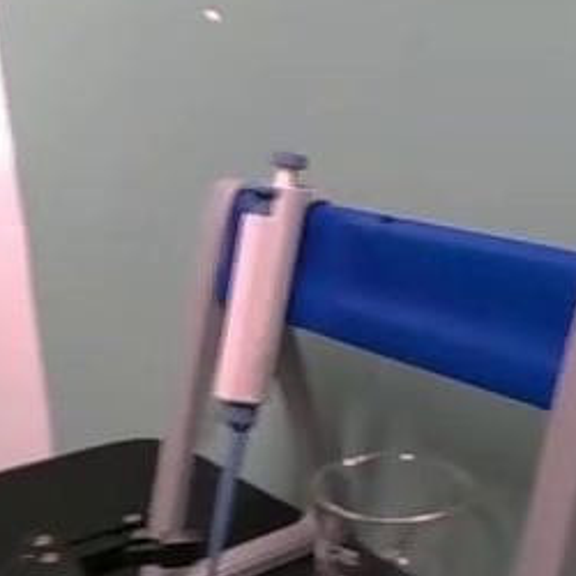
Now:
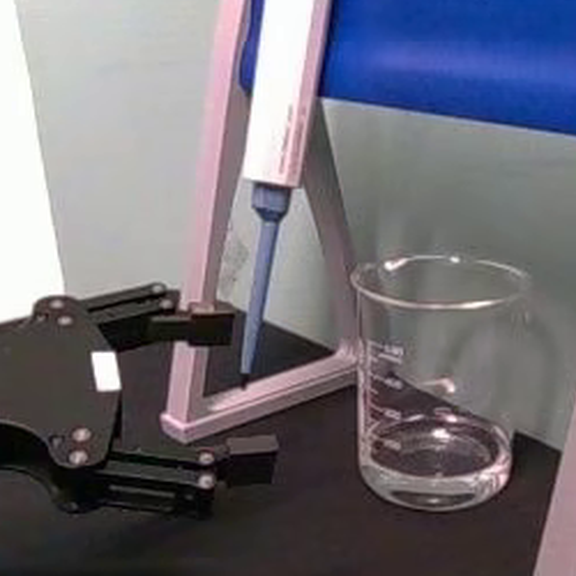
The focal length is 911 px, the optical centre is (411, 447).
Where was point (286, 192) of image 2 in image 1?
[254, 407]
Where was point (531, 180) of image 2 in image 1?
hidden
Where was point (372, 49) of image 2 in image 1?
[332, 293]
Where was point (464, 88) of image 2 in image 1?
[410, 339]
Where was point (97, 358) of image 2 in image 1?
out of view
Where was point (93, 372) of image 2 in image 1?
out of view
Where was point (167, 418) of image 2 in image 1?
out of view
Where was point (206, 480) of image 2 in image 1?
out of view
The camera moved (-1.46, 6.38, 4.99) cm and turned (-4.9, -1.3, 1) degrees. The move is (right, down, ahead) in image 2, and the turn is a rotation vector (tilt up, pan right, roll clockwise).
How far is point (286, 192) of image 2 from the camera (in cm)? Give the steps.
In image 1: (254, 407)
Lens distortion: small
With the camera's turn undone = (254, 407) rotated by (4.9, 1.3, -1) degrees = (273, 331)
Shift in y = 331 − 192 = 139 px
Pixels from centre = 331 − 447 = -116 px
Depth = (focal length × move down − pixels from centre × move ahead) / shift = (911 × 6.38 − (-116) × 4.99) / 139 = (5812.18 − (-578.84)) / 139 = 6391.02 / 139 = 46.0 cm
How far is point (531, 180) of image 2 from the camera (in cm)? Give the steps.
In image 1: hidden, so can't triangulate
Depth by eye ≈ 51.6 cm
